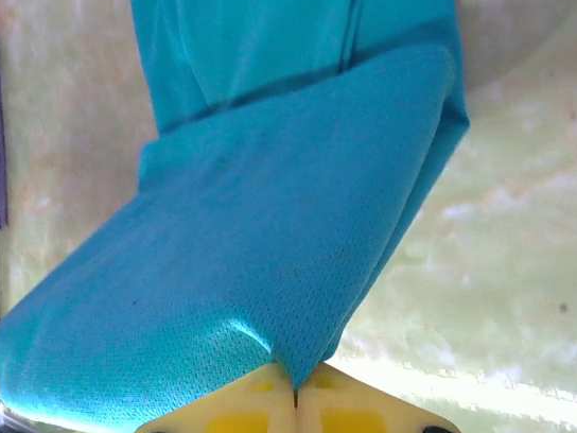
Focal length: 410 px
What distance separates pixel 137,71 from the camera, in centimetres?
34.3cm
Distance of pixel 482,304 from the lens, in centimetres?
21.5cm
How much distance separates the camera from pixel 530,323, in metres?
0.204m
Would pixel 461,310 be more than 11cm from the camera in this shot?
yes
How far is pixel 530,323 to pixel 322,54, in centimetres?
18.4cm
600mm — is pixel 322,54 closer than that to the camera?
yes
